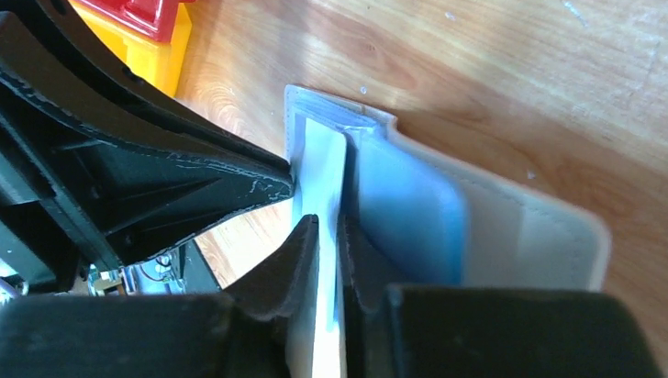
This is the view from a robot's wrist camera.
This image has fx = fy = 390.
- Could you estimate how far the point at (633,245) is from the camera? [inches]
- 3.5 inches
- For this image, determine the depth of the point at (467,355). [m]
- 0.031 metres
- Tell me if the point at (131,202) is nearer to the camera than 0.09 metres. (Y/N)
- N
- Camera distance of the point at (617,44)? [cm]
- 8.2 centimetres
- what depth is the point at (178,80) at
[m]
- 0.323 metres
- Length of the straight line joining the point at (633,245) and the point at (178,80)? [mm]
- 323 millimetres
